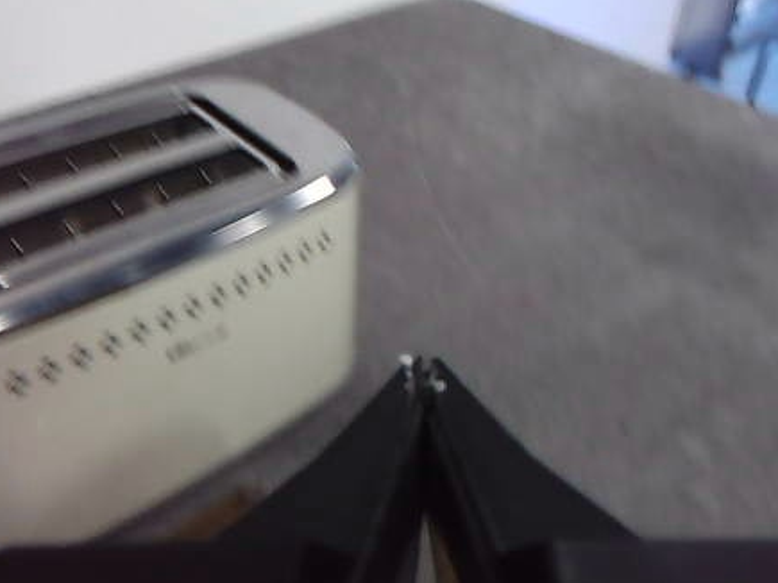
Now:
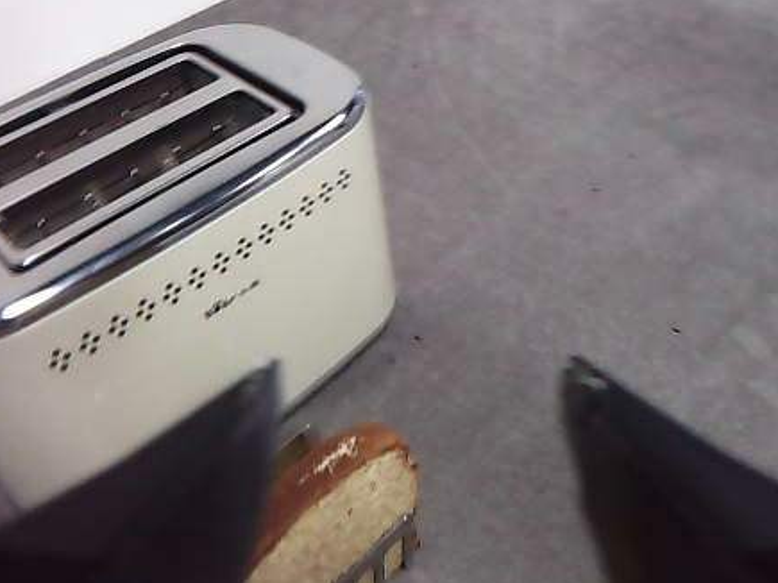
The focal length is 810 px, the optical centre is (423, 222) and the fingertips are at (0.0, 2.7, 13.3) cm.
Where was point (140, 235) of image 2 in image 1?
[118, 271]
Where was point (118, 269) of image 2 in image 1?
[92, 302]
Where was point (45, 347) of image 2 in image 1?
[5, 371]
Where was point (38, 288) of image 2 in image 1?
[7, 310]
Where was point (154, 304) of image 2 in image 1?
[122, 341]
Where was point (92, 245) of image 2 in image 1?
[68, 275]
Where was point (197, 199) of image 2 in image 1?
[179, 243]
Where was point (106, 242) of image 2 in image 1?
[83, 273]
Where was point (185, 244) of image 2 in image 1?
[161, 285]
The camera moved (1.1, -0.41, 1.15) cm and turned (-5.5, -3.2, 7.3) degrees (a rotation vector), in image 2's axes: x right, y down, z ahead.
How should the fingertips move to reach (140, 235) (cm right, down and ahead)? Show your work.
In image 1: (118, 271)
Lens distortion: small
Without the rotation = (118, 271) rotated by (5.5, 3.2, -7.3) degrees = (173, 228)
Shift in x = 173 - 140 = 33 px
Pixels from centre = 173 - 423 = -250 px
Depth = (focal length · move right - pixels from centre · move ahead) / shift = (810 · 1.1 - (-250) · 1.15) / 33 = (891 - (-287.5)) / 33 = 1178.5 / 33 = 35.7 cm
Right of the camera = (x - centre x) · depth / focal length = (140 - 423) · 35.7 / 810 = -12.5 cm
Down from the camera = (y - centre y) · depth / focal length = (235 - 222) · 35.7 / 810 = 0.6 cm
Offset = (right, down, depth) - fingertips = (-12.5, 0.6, 35.7) - (0.0, 2.7, 13.3) = (-12.5, -2.1, 22.4) cm
Between the fingers? no
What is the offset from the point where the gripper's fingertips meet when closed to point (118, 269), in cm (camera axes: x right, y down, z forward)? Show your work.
In image 1: (92, 302)
Lens distortion: small
Without the rotation = (92, 302) rotated by (5.5, 3.2, -7.3) degrees = (153, 261)
Shift in x = 153 - 118 = 35 px
Pixels from centre = 153 - 423 = -270 px
Depth = (focal length · move right - pixels from centre · move ahead) / shift = (810 · 1.1 - (-270) · 1.15) / 35 = (891 - (-310.5)) / 35 = 1201.5 / 35 = 34.3 cm
Right of the camera = (x - centre x) · depth / focal length = (118 - 423) · 34.3 / 810 = -12.9 cm
Down from the camera = (y - centre y) · depth / focal length = (269 - 222) · 34.3 / 810 = 2.0 cm
Offset = (right, down, depth) - fingertips = (-12.9, 2.0, 34.3) - (0.0, 2.7, 13.3) = (-12.9, -0.7, 21.0) cm
Between the fingers? no
